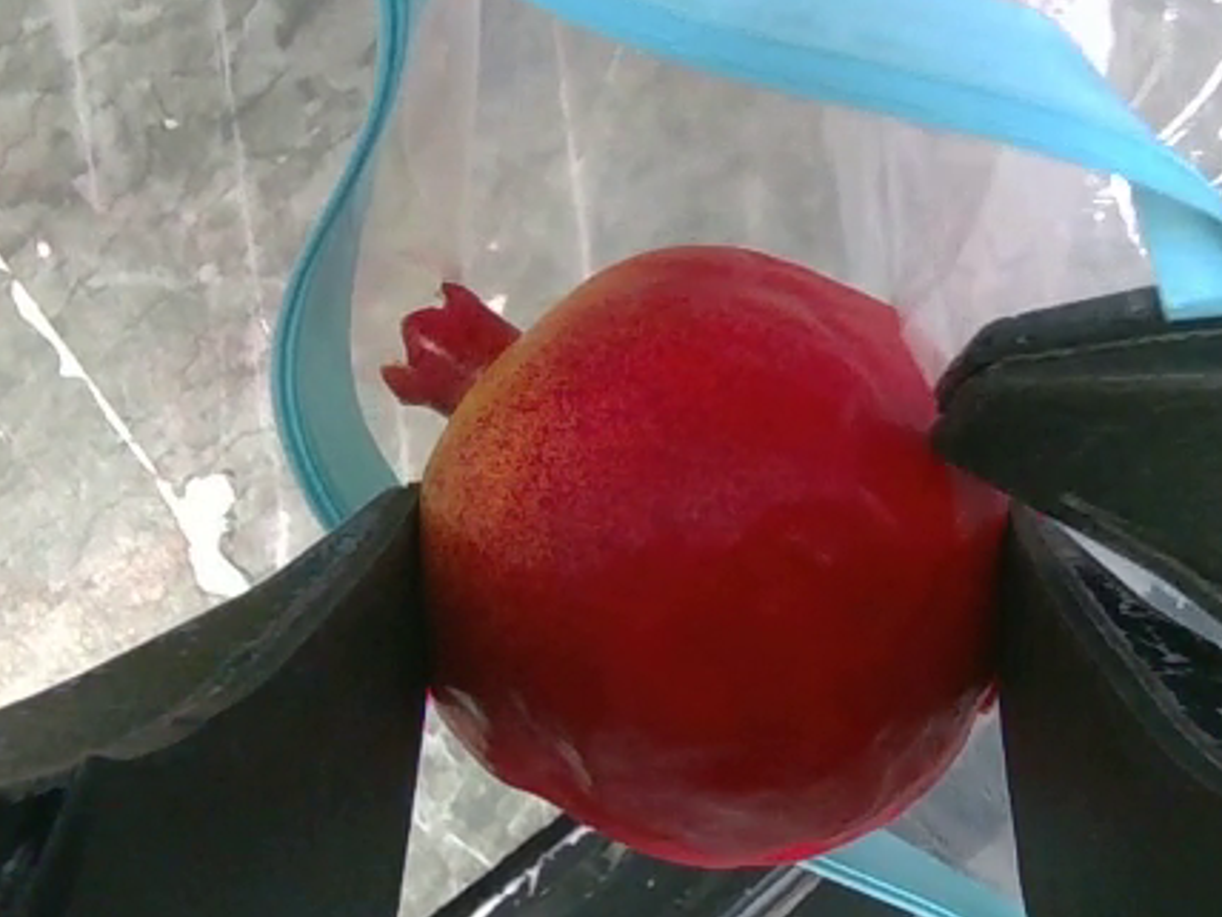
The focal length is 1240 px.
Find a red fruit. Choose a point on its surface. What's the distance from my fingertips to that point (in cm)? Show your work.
Where the fingertips would meet: pixel (731, 527), depth ≈ 14.9 cm
Red fruit: pixel (712, 538), depth ≈ 11.9 cm
Forward = object depth - fingertip depth = 11.9 - 14.9 = -3.0 cm
Right of the fingertips ≈ -0.1 cm
Down from the fingertips ≈ -0.2 cm
Distance = sqrt(forward^2 + right^2 + down^2) = sqrt((-3.0)^2 + (-0.1)^2 + (-0.2)^2) = 3.0 cm
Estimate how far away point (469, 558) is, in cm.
12.5
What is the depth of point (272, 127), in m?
0.271
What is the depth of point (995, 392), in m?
0.118
